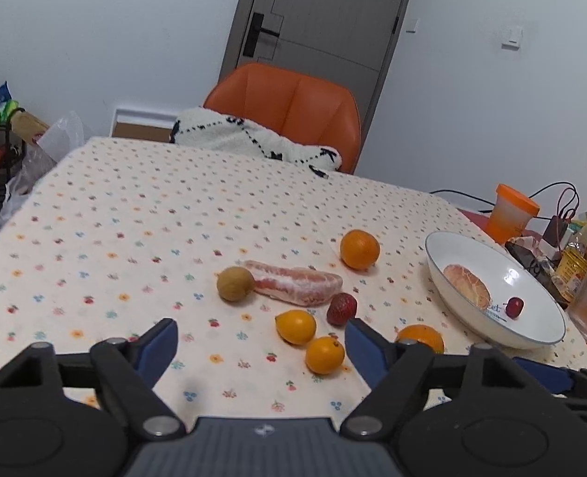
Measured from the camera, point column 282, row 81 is 1.00 meters away.
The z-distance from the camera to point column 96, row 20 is 1.20 meters.
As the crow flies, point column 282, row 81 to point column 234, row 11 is 0.77 meters.
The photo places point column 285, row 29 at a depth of 1.50 meters.
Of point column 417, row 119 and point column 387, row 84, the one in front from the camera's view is point column 417, row 119.
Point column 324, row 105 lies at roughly 0.99 meters from the camera.
